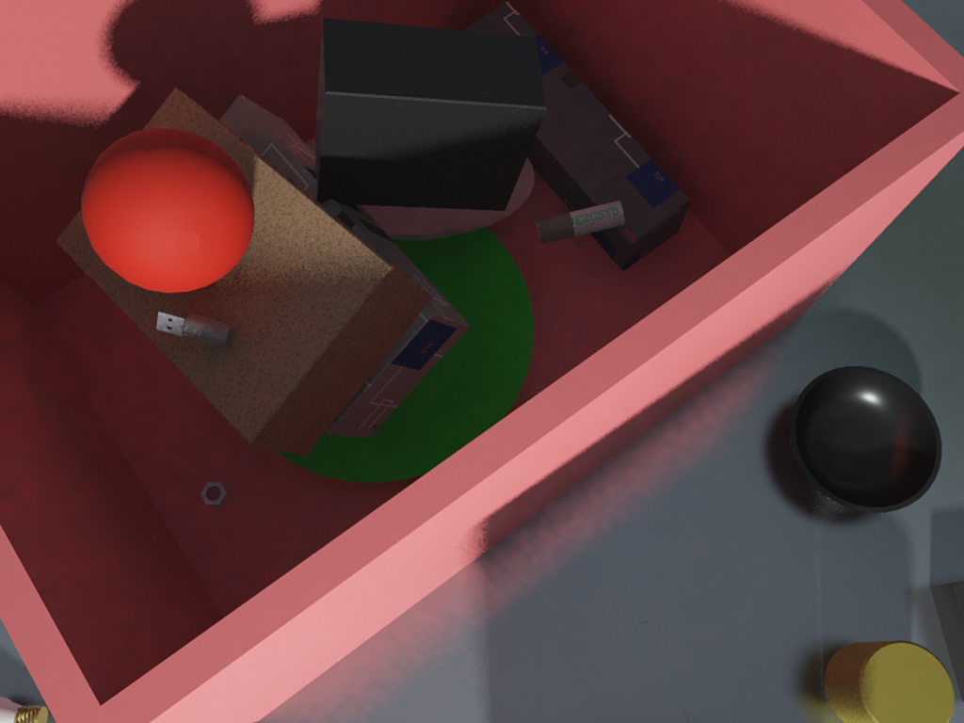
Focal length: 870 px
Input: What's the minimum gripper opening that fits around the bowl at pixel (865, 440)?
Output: 86 mm.
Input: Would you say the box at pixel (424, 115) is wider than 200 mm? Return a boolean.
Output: False
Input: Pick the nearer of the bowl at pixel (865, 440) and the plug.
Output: The plug.
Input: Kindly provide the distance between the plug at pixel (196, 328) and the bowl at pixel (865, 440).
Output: 383 mm.
